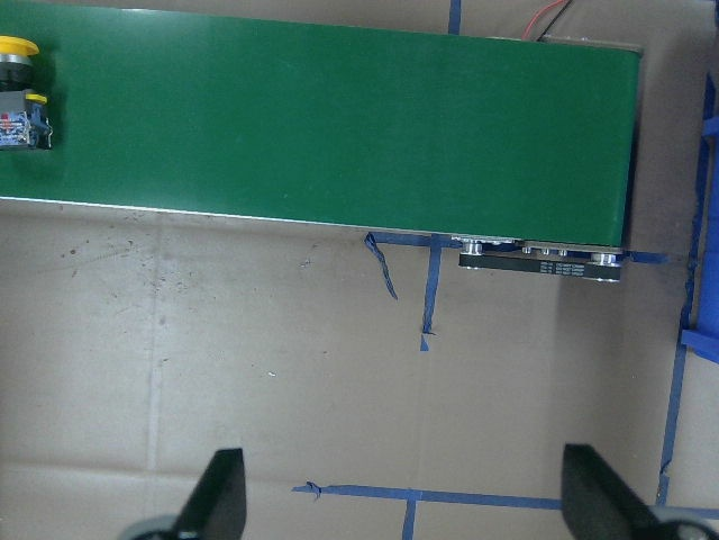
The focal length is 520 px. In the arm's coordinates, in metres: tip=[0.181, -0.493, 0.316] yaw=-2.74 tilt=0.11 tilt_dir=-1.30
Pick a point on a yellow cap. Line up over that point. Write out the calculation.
Yellow cap: pixel (11, 45)
Spot straight below the gripper: (372, 331)
Error right in the picture: about -0.258 m
Error up in the picture: about 0.226 m
Picture right, in the arm's axes = (cos(yaw), sin(yaw)) = (cos(-2.74), sin(-2.74)) = (-0.920, -0.391)
Picture up, in the arm's axes = (-sin(yaw), cos(yaw)) = (0.391, -0.920)
Move = error right * picture right + error up * picture up = -0.258 * (-0.920, -0.391) + 0.226 * (0.391, -0.920) = (0.326, -0.107) m
New position = tip + move = (0.181, -0.493) + (0.326, -0.107) = (0.507, -0.600) m
Length of the move = sqrt(0.326^2 + (-0.107)^2) = 0.343 m
Lined up already (within 0.02 m)? 0.343 >= 0.02, so no
